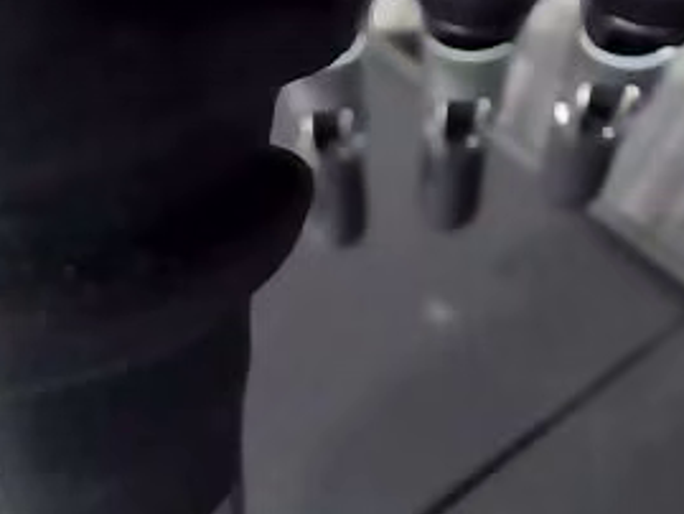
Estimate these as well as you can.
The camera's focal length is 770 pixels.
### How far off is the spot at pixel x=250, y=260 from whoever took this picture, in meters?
0.065 meters

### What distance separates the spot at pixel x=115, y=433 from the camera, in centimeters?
6.2 centimeters

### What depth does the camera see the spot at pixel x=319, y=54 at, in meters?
0.069 meters

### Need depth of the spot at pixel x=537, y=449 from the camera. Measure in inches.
13.8 inches

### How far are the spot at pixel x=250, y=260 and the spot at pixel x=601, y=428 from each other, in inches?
13.5 inches

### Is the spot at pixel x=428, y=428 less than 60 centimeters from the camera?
yes

